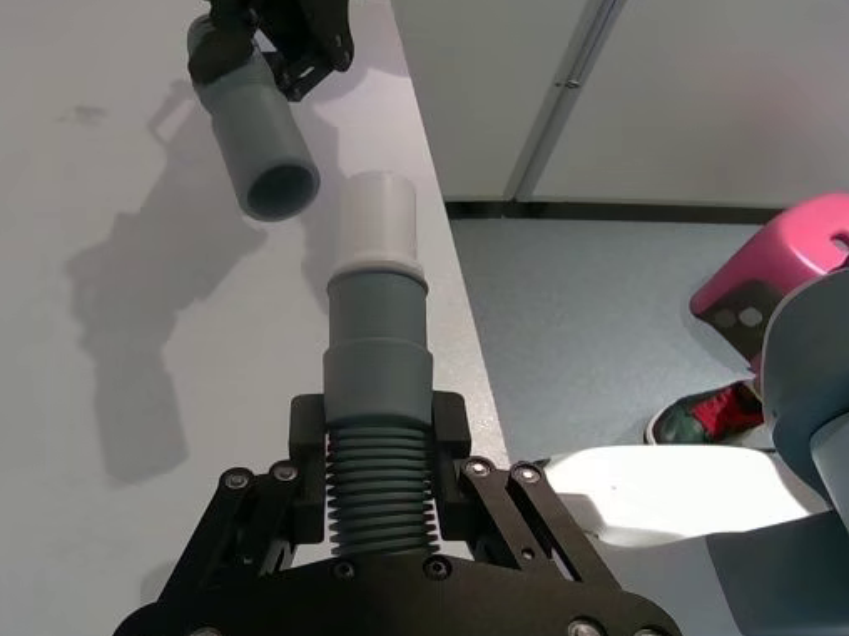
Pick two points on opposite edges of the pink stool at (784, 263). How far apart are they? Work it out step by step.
Real span ≈ 40.1 cm
Endpoints: (722, 334), (848, 193)
Span in the image = √((848 − 722)² + (334 − 193)²) = 189 px
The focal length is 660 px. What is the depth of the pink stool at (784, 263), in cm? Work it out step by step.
Distance from the camera = focal length × real span ÷ span in the image = 660 × 40.1 ÷ 189 = 140.0 cm
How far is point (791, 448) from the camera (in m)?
0.511
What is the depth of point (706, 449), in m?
0.931
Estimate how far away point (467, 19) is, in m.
1.137
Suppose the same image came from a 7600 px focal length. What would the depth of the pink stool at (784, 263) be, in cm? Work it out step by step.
Distance from the camera = focal length × real span ÷ span in the image = 7600 × 40.1 ÷ 189 = 1612.5 cm
